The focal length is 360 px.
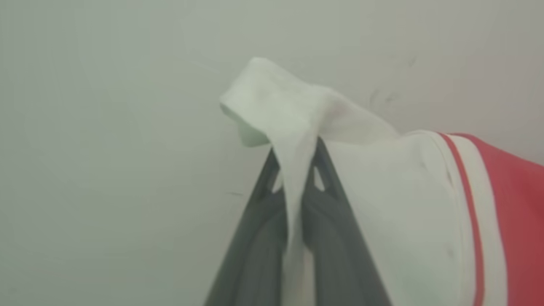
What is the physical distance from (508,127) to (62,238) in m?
0.393

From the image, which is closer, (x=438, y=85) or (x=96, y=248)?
(x=438, y=85)

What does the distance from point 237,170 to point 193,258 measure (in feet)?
0.331

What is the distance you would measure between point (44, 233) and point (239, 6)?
272 mm

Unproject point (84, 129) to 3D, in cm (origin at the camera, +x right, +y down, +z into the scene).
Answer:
(-14.8, -1.9, 29.5)

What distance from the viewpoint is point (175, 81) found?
0.269 meters

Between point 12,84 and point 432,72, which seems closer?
point 432,72

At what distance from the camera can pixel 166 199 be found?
0.315 meters

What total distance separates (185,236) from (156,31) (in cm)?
17.6

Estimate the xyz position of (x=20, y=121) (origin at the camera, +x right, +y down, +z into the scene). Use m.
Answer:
(-0.200, -0.026, 0.298)

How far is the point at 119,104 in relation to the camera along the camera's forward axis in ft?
0.925

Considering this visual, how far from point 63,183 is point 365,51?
0.889 feet

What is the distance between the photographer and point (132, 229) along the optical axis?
33.3 centimetres

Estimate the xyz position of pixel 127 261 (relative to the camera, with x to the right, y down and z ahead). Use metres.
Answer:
(-0.131, 0.099, 0.348)

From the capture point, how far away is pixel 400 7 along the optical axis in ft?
0.749

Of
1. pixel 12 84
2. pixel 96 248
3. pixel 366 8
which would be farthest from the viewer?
pixel 96 248

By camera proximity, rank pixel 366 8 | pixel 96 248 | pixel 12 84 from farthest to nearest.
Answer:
pixel 96 248
pixel 12 84
pixel 366 8

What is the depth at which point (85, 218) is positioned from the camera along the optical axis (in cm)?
33.3

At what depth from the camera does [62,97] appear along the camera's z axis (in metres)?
0.285

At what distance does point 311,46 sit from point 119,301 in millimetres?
298

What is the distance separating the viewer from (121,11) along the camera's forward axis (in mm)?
251

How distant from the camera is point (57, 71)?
10.87 inches
